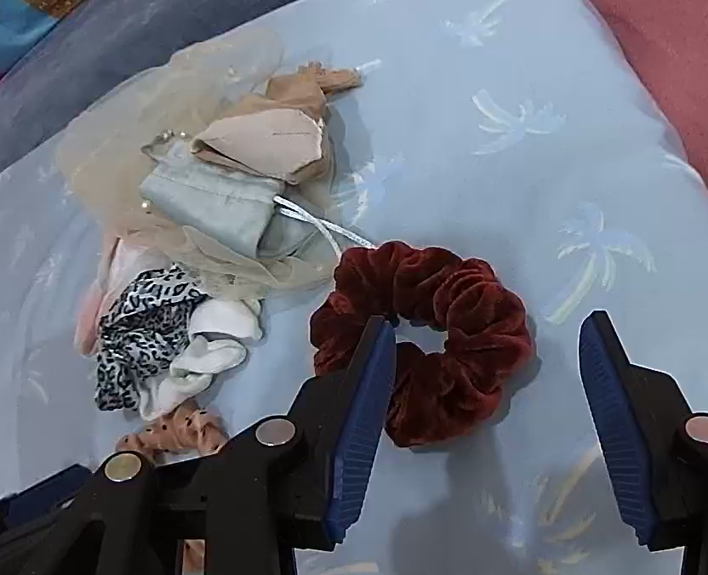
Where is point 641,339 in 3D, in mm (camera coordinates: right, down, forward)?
(96, 21, 161)

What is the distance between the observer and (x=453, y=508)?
166 millimetres

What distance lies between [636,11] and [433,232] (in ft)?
0.795

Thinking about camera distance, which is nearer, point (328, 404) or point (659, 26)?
point (328, 404)

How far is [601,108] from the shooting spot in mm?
211

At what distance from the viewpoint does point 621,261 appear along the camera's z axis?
0.177 metres

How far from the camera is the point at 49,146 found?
48.0cm

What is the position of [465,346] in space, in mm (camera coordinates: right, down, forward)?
(34, 19, 164)

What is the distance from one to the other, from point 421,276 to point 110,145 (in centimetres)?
20.3

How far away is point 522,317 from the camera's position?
0.539 feet

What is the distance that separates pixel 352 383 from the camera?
0.101m

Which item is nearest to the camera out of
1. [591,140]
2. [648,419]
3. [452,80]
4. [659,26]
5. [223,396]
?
[648,419]

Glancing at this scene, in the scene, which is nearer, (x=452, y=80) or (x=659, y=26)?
(x=452, y=80)

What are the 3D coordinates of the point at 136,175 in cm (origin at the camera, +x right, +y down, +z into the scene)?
(-11.9, -5.4, 26.2)

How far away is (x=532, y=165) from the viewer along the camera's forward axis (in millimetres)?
213

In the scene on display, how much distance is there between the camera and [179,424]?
0.218 m

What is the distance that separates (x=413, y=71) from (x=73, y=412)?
0.914 feet

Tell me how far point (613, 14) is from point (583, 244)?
0.805ft

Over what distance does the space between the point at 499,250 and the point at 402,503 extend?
0.104m

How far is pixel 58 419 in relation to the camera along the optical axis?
277 mm

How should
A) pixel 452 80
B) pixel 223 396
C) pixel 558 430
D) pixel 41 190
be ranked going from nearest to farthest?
pixel 558 430
pixel 223 396
pixel 452 80
pixel 41 190

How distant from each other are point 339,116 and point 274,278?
4.23 inches

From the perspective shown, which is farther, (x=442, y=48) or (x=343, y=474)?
(x=442, y=48)
